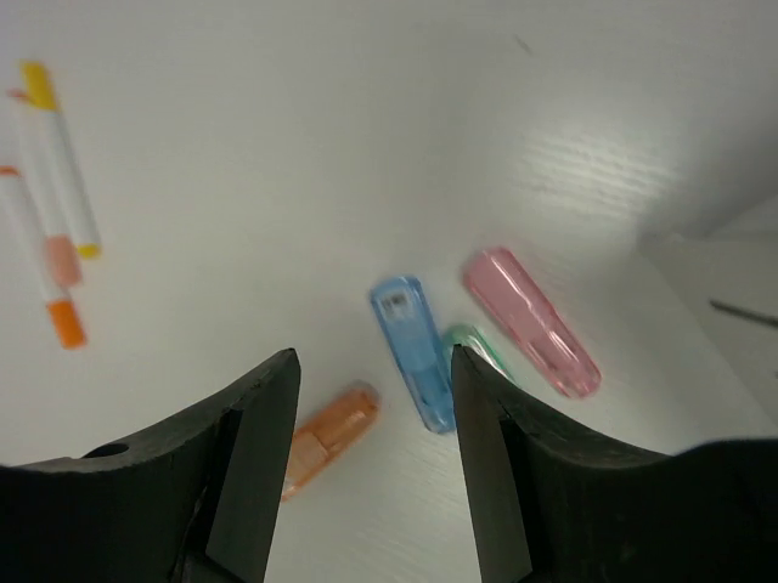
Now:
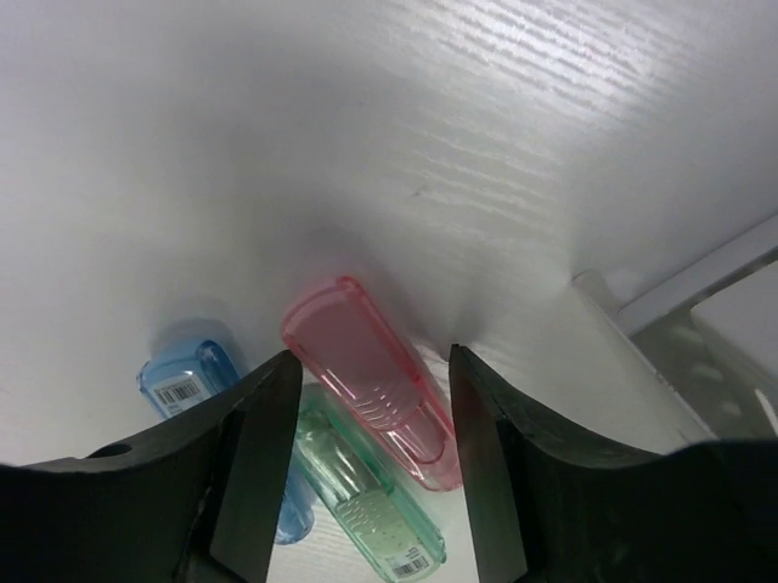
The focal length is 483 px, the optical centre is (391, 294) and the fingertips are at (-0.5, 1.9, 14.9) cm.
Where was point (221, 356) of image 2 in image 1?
[419, 284]
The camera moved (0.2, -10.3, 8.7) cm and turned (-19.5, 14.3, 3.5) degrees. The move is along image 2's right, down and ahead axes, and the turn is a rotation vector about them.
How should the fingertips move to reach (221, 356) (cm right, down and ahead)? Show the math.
Match in image 1: (419, 284)
Lens distortion: small
With the camera's turn undone = (419, 284) rotated by (19.5, -14.3, -3.5) degrees = (288, 111)
Shift in y = 111 - 356 = -245 px
Pixels from centre = 111 - 294 = -183 px
Depth = (focal length × move down - pixels from centre × move ahead) / shift = (483 × (-10.3) - (-183) × 8.7) / (-245) = (-4974.9 - (-1592.1)) / (-245) = -3382.8 / (-245) = 13.8 cm
Right of the camera = (x - centre x) × depth / focal length = (221 - 391) × 13.8 / 483 = -4.9 cm
Down from the camera = (y - centre y) × depth / focal length = (356 - 294) × 13.8 / 483 = 1.8 cm
From the fingertips = (right, down, depth) - fingertips = (-4.9, 1.8, 13.8) - (-0.5, 1.9, 14.9) = (-4.4, -0.1, -1.1) cm
Between the fingers? maybe
